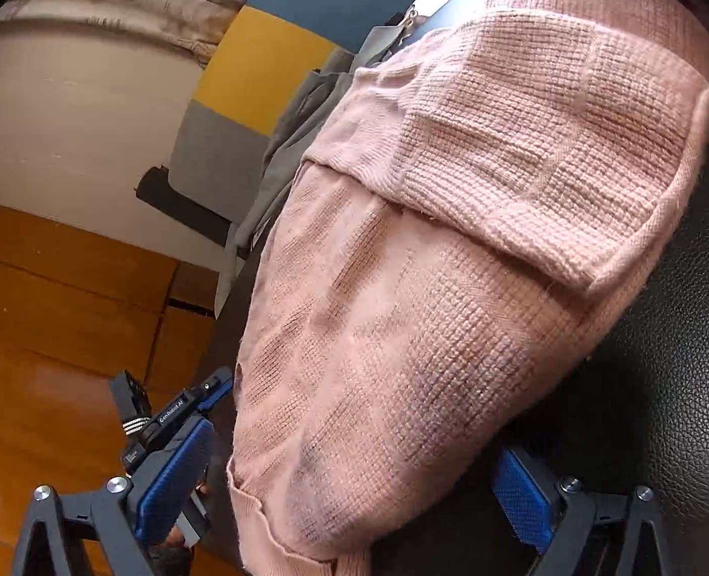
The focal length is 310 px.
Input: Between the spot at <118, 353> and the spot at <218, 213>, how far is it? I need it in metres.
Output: around 0.726 m
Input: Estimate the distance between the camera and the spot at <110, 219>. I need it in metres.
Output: around 1.239 m
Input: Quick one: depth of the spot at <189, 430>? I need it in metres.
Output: around 0.088 m
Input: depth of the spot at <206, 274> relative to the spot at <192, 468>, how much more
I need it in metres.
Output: around 1.505 m
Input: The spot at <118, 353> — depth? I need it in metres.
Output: around 1.006 m
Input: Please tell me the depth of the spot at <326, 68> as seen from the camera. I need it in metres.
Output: around 0.718 m
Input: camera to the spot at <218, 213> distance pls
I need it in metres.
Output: around 1.124 m
